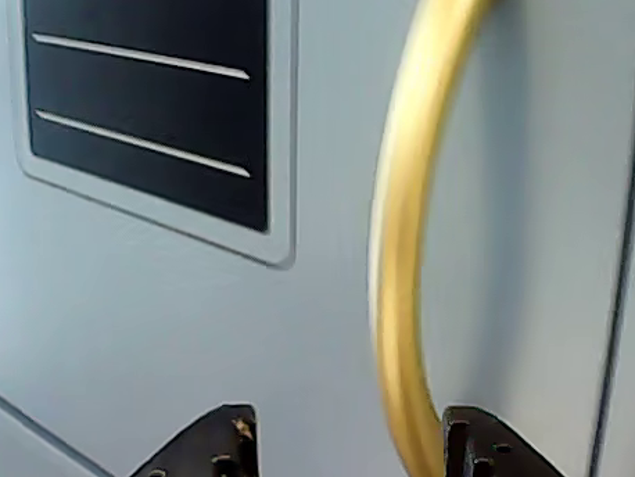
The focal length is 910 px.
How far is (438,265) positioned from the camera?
0.753ft

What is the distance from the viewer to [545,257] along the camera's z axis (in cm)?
20.5

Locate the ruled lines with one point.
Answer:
(146, 56)

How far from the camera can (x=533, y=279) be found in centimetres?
20.9

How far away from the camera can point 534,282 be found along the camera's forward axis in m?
0.209
